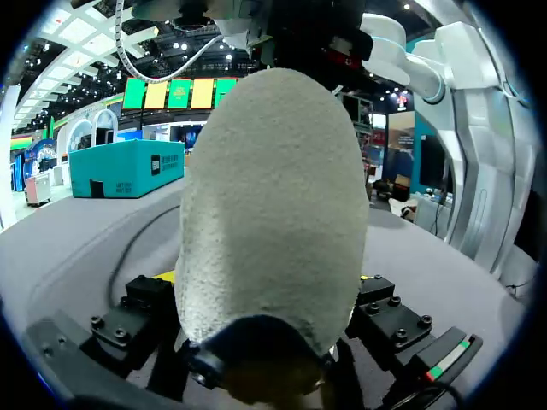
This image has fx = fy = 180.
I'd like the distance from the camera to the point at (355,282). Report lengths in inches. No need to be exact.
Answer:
Around 2 in.
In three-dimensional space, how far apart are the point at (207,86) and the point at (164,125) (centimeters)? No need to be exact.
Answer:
Somewhere around 169 cm.
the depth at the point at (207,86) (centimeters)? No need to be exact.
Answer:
It's roughly 435 cm from the lens.
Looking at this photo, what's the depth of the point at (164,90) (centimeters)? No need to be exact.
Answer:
About 397 cm.
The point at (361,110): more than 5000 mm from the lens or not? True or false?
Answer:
False
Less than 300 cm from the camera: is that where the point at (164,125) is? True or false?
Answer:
False
